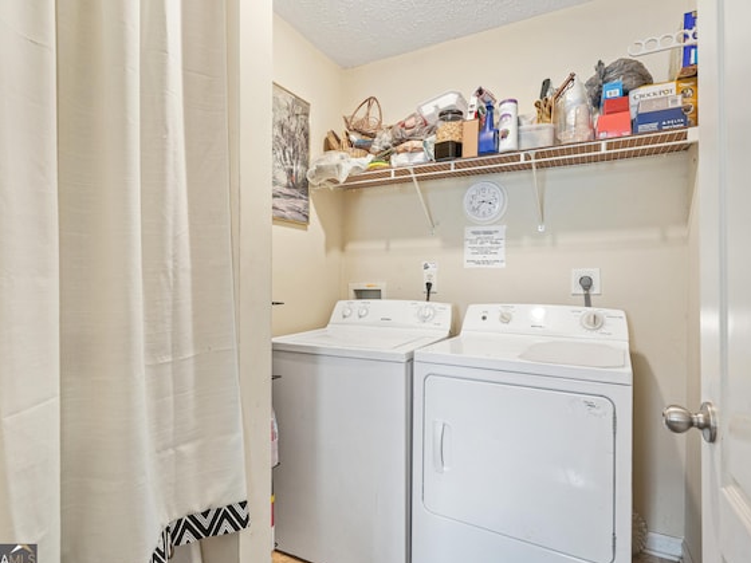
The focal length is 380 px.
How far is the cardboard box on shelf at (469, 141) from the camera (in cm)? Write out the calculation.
Edge pixels: (471, 119), (469, 158)
Real size ≈ 18.9 cm
Apparent size = √((471 − 469)² + (158 − 119)²) = 39 px
Distance = focal length × real size / apparent size = 380 × 18.9 / 39 = 184.2 cm
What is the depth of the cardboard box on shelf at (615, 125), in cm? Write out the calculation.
Edge pixels: (595, 125), (631, 125)
Real size ≈ 15.0 cm
Apparent size = 631 − 595 = 36 px
Distance = focal length × real size / apparent size = 380 × 15.0 / 36 = 158.3 cm
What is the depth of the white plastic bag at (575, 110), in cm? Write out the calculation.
Edge pixels: (573, 76), (579, 142)
Real size ≈ 29.1 cm
Apparent size = √((579 − 573)² + (142 − 76)²) = 66 px
Distance = focal length × real size / apparent size = 380 × 29.1 / 66 = 167.5 cm
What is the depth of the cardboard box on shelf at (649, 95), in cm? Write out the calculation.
Edge pixels: (629, 106), (675, 81)
Real size ≈ 20.9 cm
Apparent size = √((675 − 629)² + (106 − 81)²) = 52 px
Distance = focal length × real size / apparent size = 380 × 20.9 / 52 = 152.7 cm
